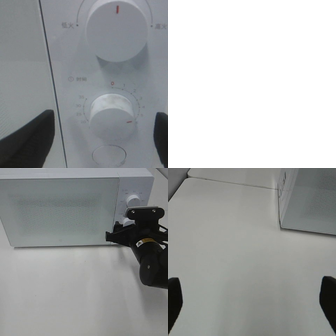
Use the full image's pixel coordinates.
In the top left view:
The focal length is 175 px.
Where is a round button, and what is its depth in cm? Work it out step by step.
Pixel: (109, 155)
Edge pixels: (92, 153), (125, 157)
Apparent size = sqrt((125 - 92)**2 + (157 - 153)**2) = 33 px
Actual size ~ 3.6 cm
Depth = focal length * actual size / apparent size = 175 * 3.6 / 33 = 19.1 cm
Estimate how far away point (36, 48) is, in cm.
11.7
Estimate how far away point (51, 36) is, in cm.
11.3
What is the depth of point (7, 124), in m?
0.15
